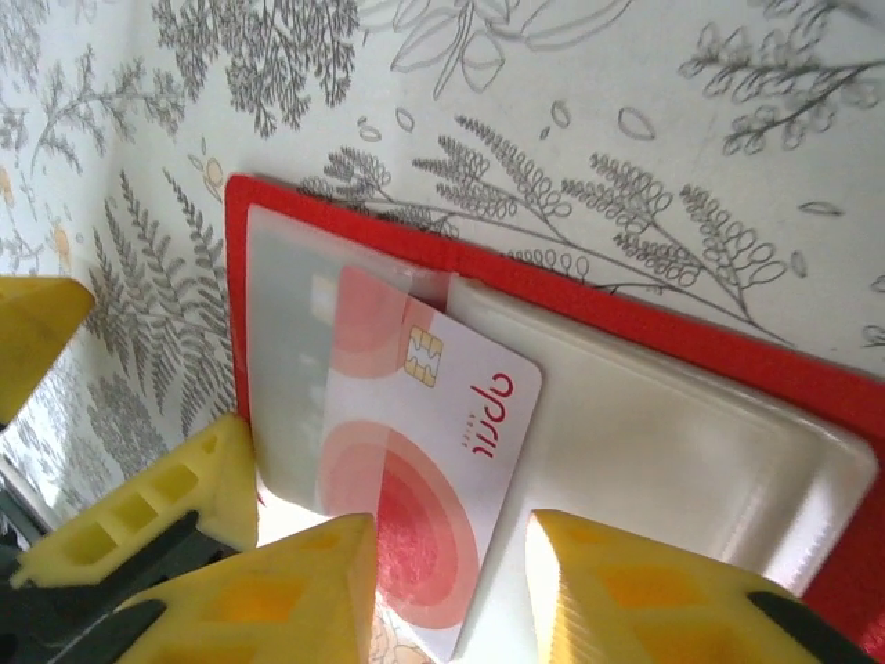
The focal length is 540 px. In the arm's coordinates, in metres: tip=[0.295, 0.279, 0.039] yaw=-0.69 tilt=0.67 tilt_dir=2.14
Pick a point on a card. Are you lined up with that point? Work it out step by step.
Card: pixel (432, 401)
Spot straight below the gripper: (516, 483)
Error right in the picture ~ -0.020 m
Error up in the picture ~ 0.013 m
Picture right, in the arm's axes = (cos(yaw), sin(yaw)) = (cos(-0.69), sin(-0.69)) = (0.771, -0.637)
Picture up, in the arm's axes = (-sin(yaw), cos(yaw)) = (0.637, 0.771)
Move = error right * picture right + error up * picture up = -0.020 * (0.771, -0.637) + 0.013 * (0.637, 0.771) = (-0.007, 0.023) m
Target = tip + move = (0.295, 0.279) + (-0.007, 0.023) = (0.288, 0.302) m
Length of the move = sqrt((-0.007)**2 + 0.023**2) = 0.024 m
Lined up (within 0.02 m)? 0.024 >= 0.02, so no
